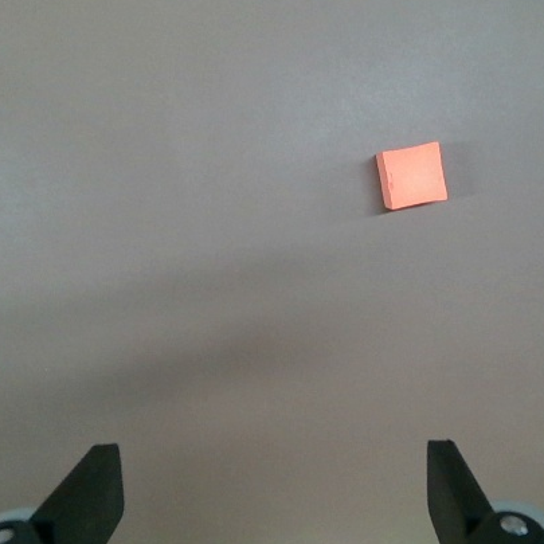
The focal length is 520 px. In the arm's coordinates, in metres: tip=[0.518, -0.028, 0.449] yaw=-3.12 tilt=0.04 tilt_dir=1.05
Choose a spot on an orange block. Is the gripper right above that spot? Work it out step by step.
Orange block: at (411, 171)
Where the gripper would land: (305, 252)
Error right in the image ≈ 0.117 m
Error up in the image ≈ 0.092 m
Image right, in the arm's axes = (cos(yaw), sin(yaw)) = (cos(-3.12), sin(-3.12)) = (-1.000, -0.022)
Image up, in the arm's axes = (-sin(yaw), cos(yaw)) = (0.022, -1.000)
Move = error right × image right + error up × image up = 0.117 × (-1.000, -0.022) + 0.092 × (0.022, -1.000) = (-0.115, -0.095) m
Goal = tip + move = (0.518, -0.028) + (-0.115, -0.095) = (0.403, -0.123) m
Distance to move = √((-0.115)² + (-0.095)²) = 0.149 m
Lined up (within 0.02 m)? 0.149 ≥ 0.02, so no
